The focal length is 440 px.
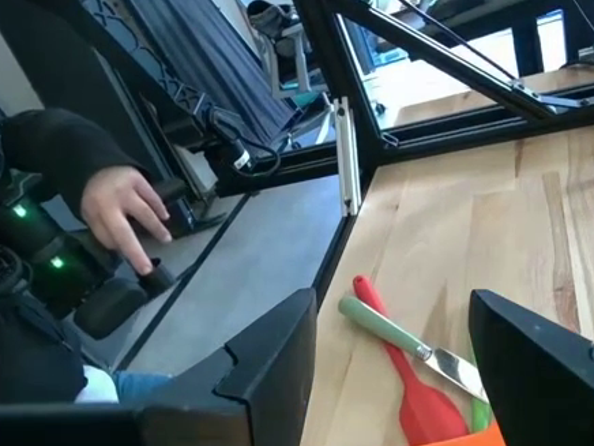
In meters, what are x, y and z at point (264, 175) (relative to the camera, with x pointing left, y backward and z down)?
(0.048, -0.720, -0.076)

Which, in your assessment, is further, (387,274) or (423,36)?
(423,36)

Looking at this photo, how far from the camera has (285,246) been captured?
2132mm

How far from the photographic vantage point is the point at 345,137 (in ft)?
1.827

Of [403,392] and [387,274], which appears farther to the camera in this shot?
[387,274]

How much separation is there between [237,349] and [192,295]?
2.141 m

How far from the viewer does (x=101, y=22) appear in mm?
563

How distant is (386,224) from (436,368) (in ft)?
0.690

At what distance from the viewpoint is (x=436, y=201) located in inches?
19.07

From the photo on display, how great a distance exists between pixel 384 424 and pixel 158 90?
52.0 centimetres

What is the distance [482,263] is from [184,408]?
14.96 inches

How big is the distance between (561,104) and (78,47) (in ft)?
8.200

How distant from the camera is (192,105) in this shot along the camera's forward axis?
0.662 metres

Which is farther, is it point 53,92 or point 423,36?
point 53,92

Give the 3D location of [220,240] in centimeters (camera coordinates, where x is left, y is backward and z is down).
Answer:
(40.3, -246.5, 9.7)

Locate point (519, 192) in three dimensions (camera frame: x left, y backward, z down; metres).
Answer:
(-0.230, -0.430, -0.031)

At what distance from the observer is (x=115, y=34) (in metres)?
0.575

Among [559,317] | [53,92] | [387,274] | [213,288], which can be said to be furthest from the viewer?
[53,92]

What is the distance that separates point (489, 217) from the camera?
0.423 metres

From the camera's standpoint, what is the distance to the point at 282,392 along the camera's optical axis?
0.242 ft

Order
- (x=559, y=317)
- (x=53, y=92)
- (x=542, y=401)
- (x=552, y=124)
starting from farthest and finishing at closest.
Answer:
1. (x=53, y=92)
2. (x=552, y=124)
3. (x=559, y=317)
4. (x=542, y=401)

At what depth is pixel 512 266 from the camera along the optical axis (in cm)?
36.1

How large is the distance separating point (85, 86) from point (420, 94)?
224.8 cm
